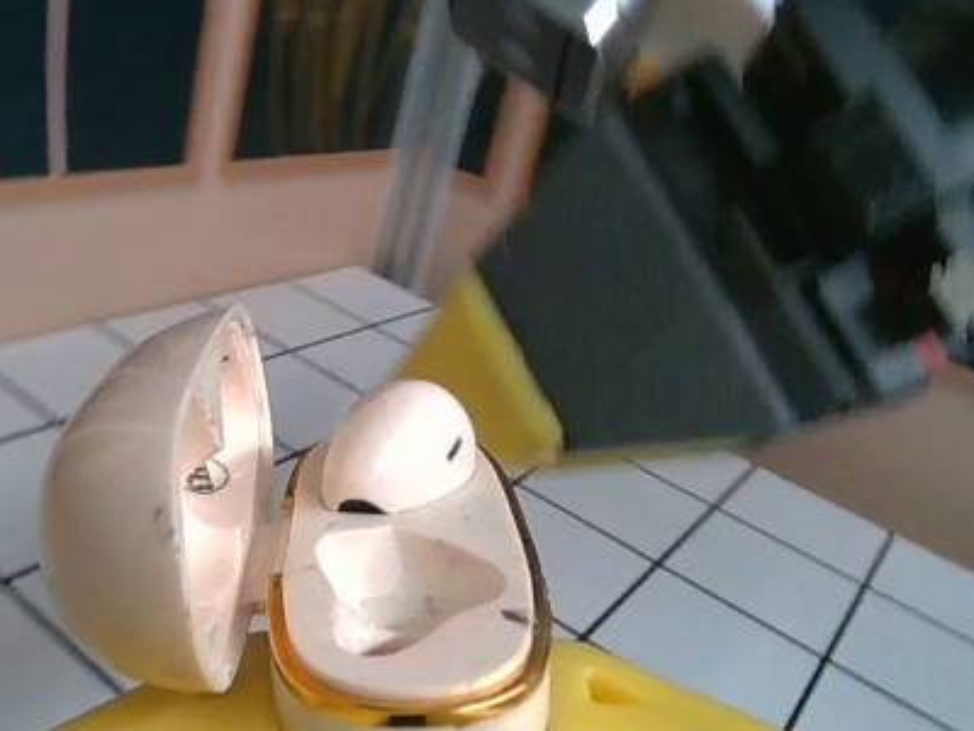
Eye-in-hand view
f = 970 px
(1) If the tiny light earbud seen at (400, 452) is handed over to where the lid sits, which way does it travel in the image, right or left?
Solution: Left.
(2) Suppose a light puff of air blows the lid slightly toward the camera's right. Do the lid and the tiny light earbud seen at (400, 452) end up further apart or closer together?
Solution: Closer together.
